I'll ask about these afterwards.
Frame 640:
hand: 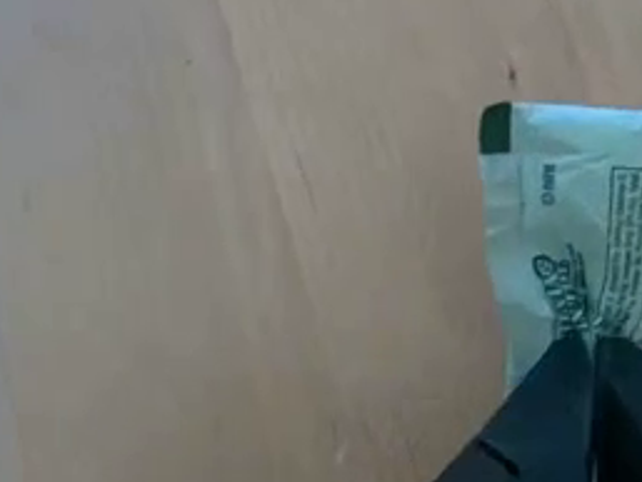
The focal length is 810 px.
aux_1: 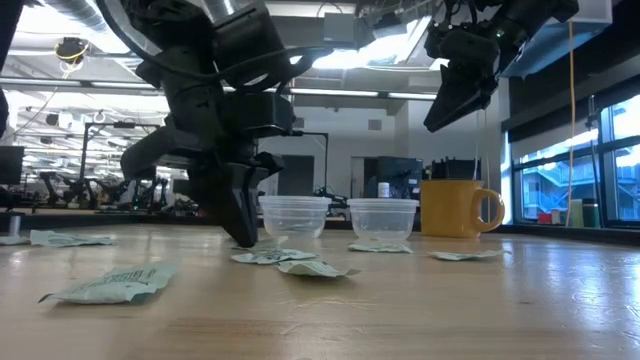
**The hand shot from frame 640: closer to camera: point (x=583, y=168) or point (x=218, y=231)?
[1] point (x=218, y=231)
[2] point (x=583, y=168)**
[2]

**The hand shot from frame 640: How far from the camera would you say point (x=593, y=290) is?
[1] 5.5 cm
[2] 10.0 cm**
[2]

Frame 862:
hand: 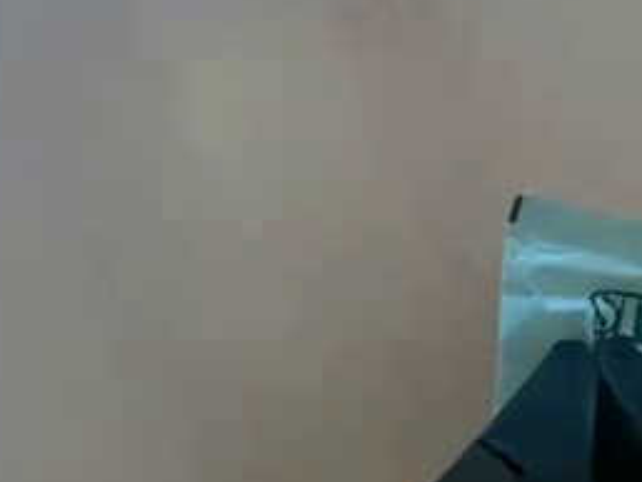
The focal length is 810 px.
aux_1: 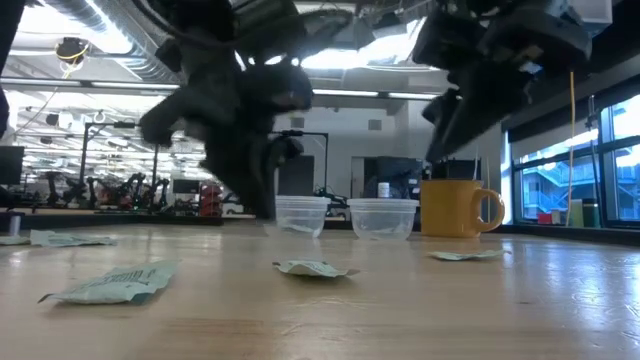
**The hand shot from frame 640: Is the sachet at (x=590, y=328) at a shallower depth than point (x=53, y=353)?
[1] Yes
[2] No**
[1]

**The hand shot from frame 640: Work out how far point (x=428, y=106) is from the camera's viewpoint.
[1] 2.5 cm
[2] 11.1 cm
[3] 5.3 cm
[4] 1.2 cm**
[2]

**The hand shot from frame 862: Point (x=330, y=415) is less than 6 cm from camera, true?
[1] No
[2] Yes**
[1]

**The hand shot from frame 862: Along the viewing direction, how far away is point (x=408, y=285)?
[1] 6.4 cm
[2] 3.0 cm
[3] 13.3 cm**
[3]

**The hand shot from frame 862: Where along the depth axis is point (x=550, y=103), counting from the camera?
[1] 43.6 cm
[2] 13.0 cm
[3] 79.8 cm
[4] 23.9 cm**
[2]

